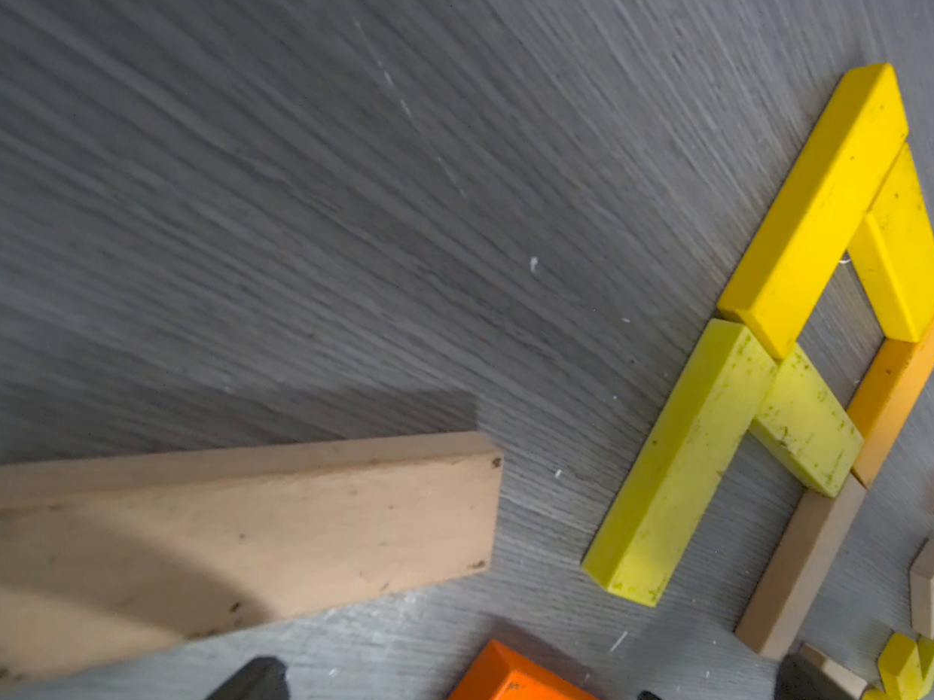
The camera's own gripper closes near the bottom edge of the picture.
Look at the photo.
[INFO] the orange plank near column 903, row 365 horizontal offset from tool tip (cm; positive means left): -18
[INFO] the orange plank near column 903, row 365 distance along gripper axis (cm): 15
